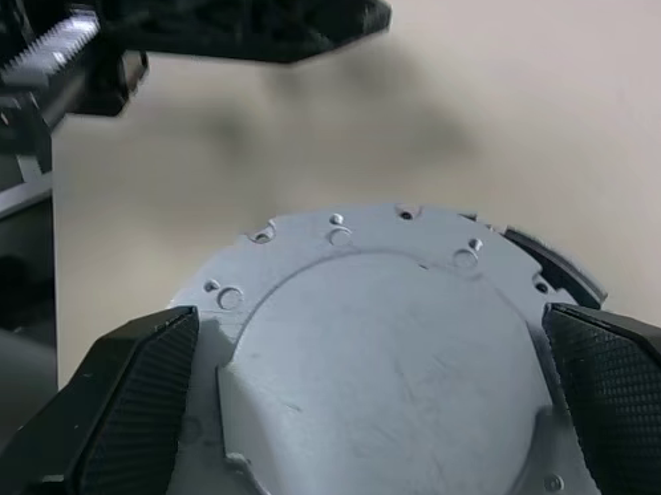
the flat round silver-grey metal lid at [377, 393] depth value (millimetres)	88
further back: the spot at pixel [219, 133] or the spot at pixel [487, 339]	spot at pixel [219, 133]
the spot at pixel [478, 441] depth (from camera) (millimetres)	84
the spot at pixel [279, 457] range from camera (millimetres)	82
